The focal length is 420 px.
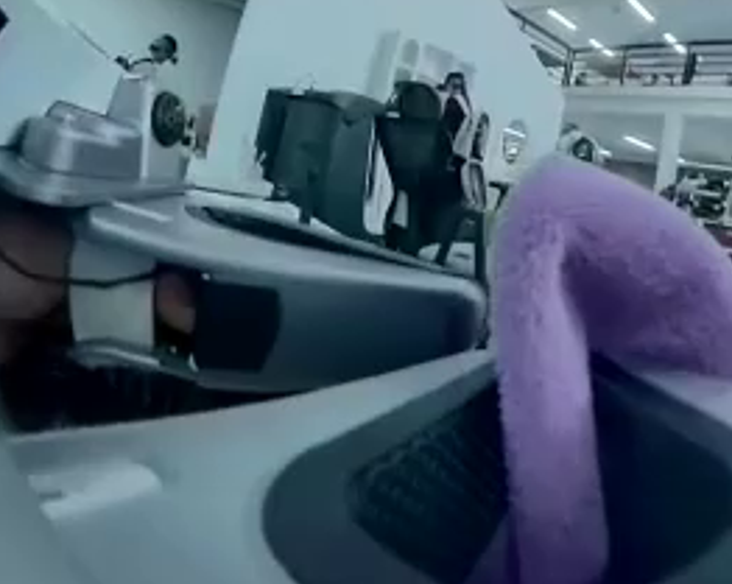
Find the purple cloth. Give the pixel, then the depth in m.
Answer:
(593, 294), 0.084 m

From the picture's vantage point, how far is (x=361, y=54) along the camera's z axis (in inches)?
126.87

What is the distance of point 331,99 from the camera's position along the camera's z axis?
2405 mm

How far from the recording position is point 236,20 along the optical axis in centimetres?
490.3

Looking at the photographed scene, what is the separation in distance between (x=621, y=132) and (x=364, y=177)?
201.31 inches

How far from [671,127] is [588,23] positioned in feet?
8.930

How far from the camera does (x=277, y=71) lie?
2.798 m

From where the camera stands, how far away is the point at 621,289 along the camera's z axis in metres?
0.081

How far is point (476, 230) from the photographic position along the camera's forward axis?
133.3 cm

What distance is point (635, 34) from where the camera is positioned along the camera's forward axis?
5.128 m

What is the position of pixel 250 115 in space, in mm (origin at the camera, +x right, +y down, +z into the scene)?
(-815, -1078, 2773)

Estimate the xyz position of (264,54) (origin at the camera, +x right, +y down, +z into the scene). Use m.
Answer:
(-0.780, -1.482, 2.676)

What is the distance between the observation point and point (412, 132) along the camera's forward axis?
1.811m
